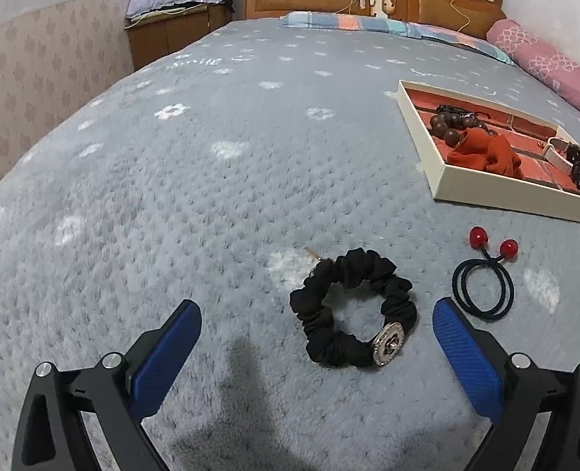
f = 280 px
Between point column 122, row 315 and point column 144, row 105, the more distant from the lens is point column 144, row 105.
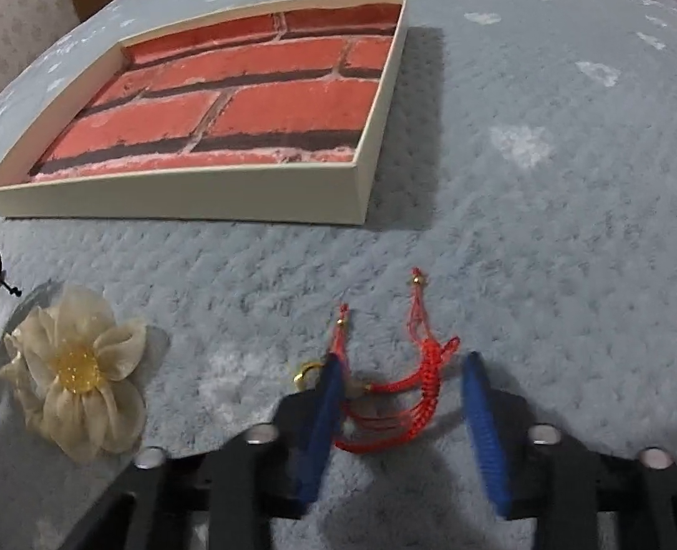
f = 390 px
Between point column 580, row 259 and point column 181, row 297, the more distant from the lens is point column 181, row 297.
